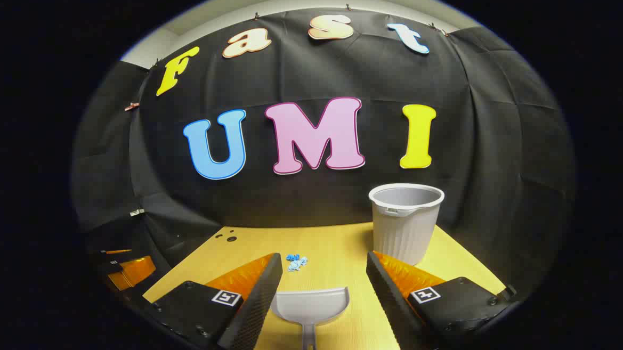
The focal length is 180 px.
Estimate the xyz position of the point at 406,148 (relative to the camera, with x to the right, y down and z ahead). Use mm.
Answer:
(407, -132, 648)

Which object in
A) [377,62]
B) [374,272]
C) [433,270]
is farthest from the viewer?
[377,62]

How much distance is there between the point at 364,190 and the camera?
727 mm

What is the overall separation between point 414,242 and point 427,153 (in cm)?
48.6

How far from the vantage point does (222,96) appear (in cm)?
61.4

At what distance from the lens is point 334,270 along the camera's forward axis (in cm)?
46.9

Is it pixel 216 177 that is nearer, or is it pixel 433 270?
pixel 433 270

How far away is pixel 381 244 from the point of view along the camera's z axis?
17.22 inches

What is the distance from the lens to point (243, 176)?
29.03 inches

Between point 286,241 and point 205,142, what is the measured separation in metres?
0.634

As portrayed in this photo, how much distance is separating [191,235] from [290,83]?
1.061 meters

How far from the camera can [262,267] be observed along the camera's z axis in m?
0.112

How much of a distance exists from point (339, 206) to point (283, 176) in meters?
0.298

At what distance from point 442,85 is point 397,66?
255 mm

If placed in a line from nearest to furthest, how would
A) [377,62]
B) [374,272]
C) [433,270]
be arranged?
[374,272]
[433,270]
[377,62]

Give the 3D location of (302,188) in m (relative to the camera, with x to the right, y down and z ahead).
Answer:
(-0.037, 0.069, 0.743)

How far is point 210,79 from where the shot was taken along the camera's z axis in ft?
1.911

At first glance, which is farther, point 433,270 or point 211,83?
point 211,83

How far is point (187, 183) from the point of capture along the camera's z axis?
29.57 inches

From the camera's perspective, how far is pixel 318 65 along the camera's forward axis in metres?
0.567

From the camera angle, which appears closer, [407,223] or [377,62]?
[407,223]

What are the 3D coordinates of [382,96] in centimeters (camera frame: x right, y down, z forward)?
(28.5, -37.0, 59.1)

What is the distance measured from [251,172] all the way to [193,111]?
0.467 metres
